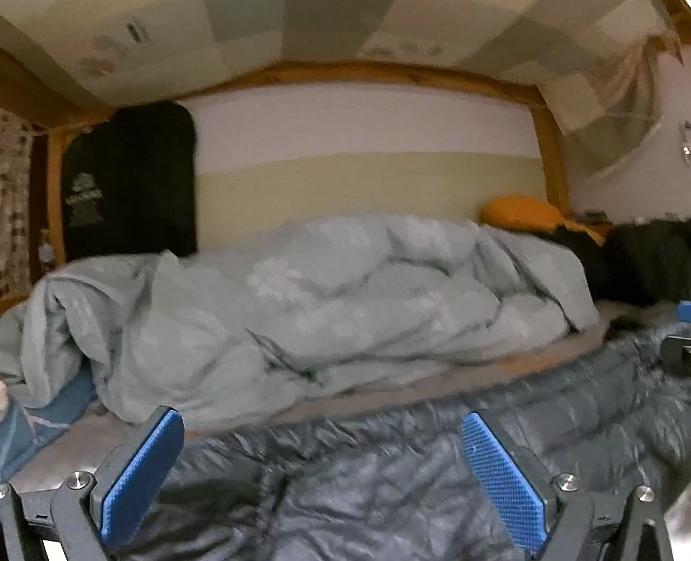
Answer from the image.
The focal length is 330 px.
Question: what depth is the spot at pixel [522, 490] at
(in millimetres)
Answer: Around 65 millimetres.

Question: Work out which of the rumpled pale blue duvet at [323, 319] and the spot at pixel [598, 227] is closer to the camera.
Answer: The closer one is the rumpled pale blue duvet at [323, 319].

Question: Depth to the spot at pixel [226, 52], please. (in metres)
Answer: The spot at pixel [226, 52] sits about 0.697 metres away.

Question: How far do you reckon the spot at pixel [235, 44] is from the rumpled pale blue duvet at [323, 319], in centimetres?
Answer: roughly 73.5 centimetres

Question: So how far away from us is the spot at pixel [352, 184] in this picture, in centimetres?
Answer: Approximately 108.9 centimetres.

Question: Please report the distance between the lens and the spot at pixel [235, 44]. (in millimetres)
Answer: Looks like 669 millimetres.

